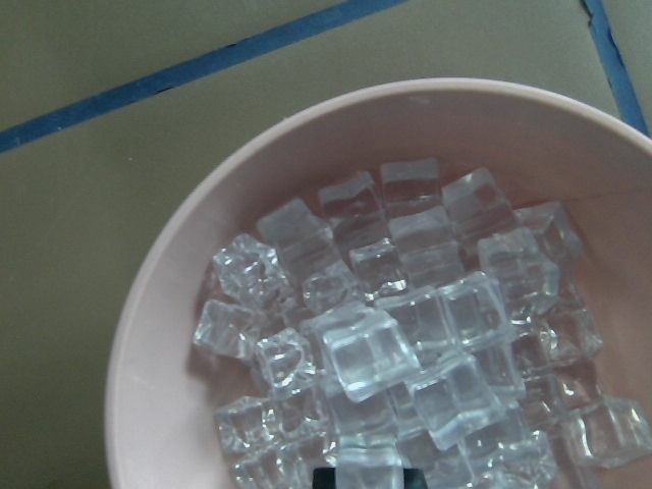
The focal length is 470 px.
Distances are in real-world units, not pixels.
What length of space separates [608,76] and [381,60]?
0.110 meters

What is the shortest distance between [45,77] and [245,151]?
0.161 m

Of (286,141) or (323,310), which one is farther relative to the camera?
(323,310)

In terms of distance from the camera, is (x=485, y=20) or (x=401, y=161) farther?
(x=485, y=20)

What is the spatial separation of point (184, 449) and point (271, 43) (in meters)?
0.184

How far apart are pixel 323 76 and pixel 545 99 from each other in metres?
0.122

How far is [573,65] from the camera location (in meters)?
0.227

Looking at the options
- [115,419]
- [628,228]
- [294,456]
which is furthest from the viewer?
[294,456]

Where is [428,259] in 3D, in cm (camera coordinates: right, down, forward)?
(3.9, 0.6, 18.0)

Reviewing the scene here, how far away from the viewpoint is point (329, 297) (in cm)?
18.2

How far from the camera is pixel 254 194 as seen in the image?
0.520 feet

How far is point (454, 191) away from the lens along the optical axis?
18.3 cm

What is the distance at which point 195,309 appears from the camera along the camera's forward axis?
0.175m

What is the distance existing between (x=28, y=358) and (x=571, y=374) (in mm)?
251

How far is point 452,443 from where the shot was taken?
0.174 m

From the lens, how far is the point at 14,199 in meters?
0.235

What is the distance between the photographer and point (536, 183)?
0.583 ft

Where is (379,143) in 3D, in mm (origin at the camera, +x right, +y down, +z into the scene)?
(18, -35, 167)

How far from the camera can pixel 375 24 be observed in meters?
0.229

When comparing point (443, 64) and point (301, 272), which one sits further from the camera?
point (443, 64)

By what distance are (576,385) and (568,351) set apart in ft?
0.042

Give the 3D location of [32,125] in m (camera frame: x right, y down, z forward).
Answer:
(-0.147, -0.058, 0.234)

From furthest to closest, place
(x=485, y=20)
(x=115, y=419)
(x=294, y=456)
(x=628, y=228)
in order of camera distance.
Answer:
(x=485, y=20) > (x=294, y=456) > (x=628, y=228) > (x=115, y=419)
